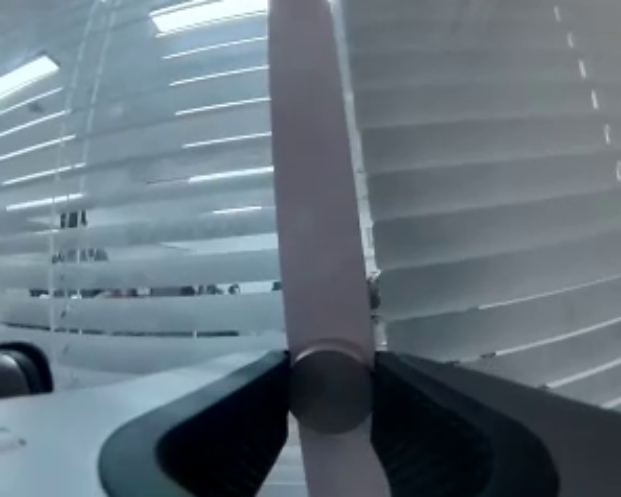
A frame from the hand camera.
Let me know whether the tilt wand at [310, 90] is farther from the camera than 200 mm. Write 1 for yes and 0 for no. 0
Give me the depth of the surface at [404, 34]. approximately 146 mm
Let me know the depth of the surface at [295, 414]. approximately 110 mm
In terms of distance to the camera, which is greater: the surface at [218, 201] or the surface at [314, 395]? the surface at [218, 201]
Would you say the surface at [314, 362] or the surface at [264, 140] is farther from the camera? the surface at [264, 140]
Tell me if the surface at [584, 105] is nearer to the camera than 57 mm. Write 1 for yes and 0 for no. 0
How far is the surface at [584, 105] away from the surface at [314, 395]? approximately 209 mm
